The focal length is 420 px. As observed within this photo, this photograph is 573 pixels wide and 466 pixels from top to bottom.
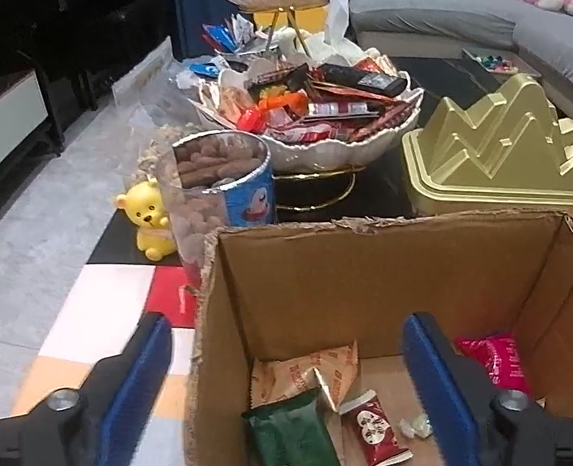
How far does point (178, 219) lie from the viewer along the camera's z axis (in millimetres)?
332

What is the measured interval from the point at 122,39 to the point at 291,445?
6.256 ft

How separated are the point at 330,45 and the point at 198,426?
2.384ft

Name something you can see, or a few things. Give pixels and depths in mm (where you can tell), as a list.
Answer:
- two-tier shell bowl (312, 130)
- small red packet (376, 434): 261 mm
- pale green candy (416, 425): 273 mm
- green packet (293, 437): 245 mm
- open cardboard box (379, 265): 255 mm
- orange wrapper (308, 370): 271 mm

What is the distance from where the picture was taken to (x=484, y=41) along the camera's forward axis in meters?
1.569

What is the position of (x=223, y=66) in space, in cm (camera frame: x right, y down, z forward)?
(-11.2, -29.3, 68.8)

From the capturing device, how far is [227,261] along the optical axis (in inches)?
9.77

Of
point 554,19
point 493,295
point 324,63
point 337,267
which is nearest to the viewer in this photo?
point 337,267

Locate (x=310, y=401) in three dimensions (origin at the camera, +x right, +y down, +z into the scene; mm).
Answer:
(15, 110, 255)

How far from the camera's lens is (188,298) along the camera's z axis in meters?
0.403

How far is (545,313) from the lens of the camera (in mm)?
263

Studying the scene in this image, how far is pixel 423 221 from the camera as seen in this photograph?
236 mm

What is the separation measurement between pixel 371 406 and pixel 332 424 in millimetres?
31

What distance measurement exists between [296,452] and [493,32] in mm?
1890

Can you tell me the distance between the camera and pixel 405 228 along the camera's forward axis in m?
0.238

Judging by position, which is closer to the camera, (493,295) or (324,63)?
(493,295)

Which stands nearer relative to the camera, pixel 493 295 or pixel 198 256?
pixel 493 295

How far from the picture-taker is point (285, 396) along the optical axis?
0.264 metres
